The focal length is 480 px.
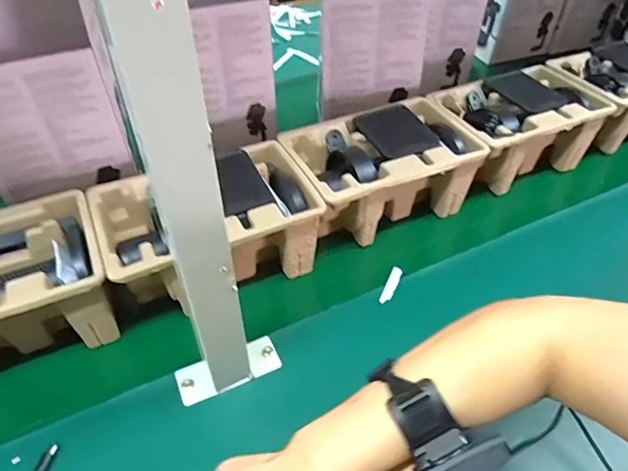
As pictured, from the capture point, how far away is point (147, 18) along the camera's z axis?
22.8cm

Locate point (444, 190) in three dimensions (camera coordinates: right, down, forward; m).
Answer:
(0.173, -0.059, 0.632)

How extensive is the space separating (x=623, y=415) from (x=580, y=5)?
97.8cm

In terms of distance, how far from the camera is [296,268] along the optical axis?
56.3 centimetres

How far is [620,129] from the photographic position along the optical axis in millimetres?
722

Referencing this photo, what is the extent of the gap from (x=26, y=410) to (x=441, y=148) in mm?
550

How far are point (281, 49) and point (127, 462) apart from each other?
2.759 feet

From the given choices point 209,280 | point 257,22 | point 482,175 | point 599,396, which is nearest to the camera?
point 599,396

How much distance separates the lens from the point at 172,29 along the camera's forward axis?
0.235 meters

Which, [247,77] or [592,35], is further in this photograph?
[592,35]

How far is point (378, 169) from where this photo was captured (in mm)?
568

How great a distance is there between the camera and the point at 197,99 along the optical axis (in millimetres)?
265

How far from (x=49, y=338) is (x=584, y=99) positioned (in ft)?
2.456

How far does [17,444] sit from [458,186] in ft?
1.801

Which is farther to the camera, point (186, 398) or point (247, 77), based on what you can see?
point (247, 77)

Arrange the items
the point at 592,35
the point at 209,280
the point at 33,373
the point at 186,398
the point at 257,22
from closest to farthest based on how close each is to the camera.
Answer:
the point at 209,280
the point at 186,398
the point at 33,373
the point at 257,22
the point at 592,35

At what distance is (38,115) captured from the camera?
1.672 feet

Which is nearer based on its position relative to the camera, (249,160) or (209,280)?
(209,280)

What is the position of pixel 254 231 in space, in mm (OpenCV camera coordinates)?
(-60, -4, 486)

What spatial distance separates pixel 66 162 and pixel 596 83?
0.726 m

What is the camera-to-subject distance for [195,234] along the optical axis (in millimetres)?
325

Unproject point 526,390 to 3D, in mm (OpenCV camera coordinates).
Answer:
(143, 104, 321)

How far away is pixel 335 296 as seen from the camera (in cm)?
63.0
